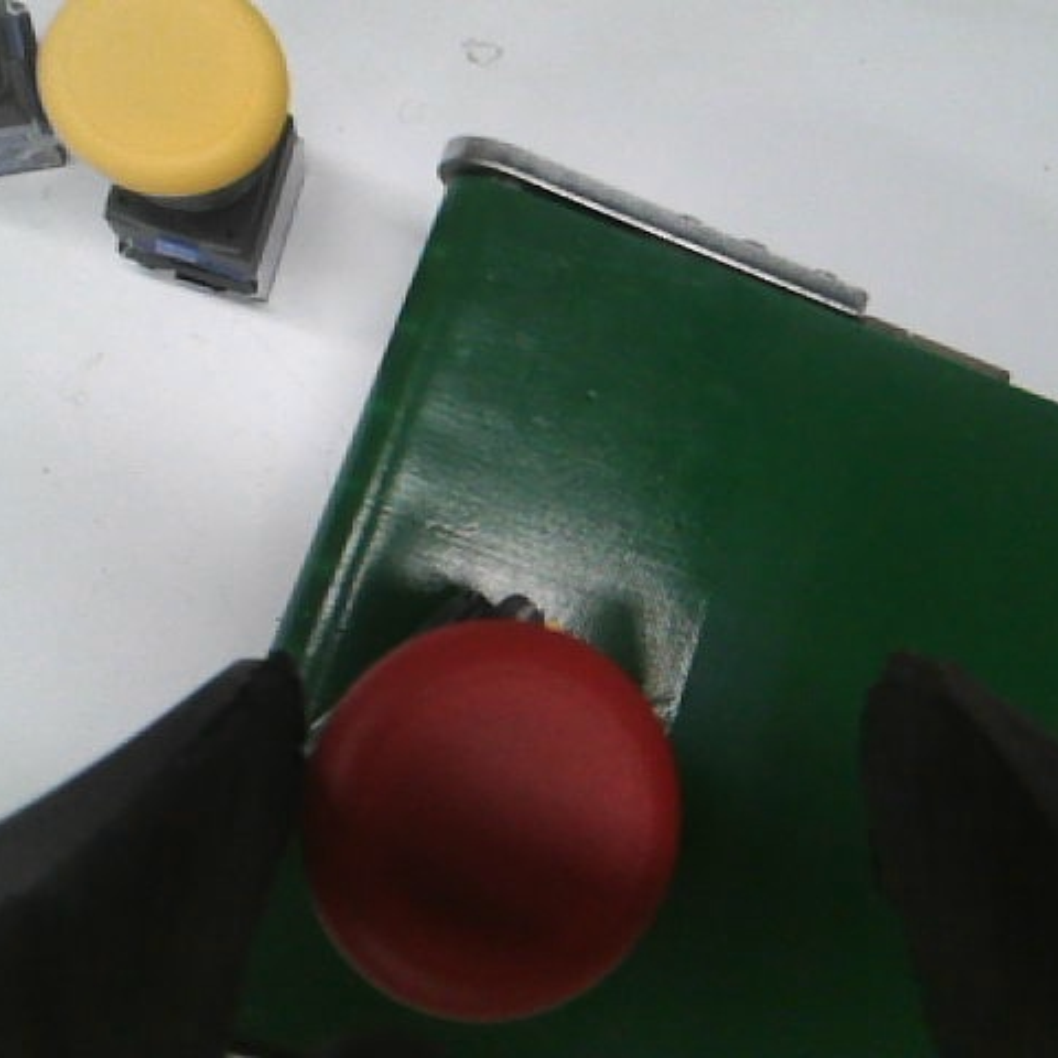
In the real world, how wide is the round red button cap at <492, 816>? 4.2 cm
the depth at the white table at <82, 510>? 23.8 cm
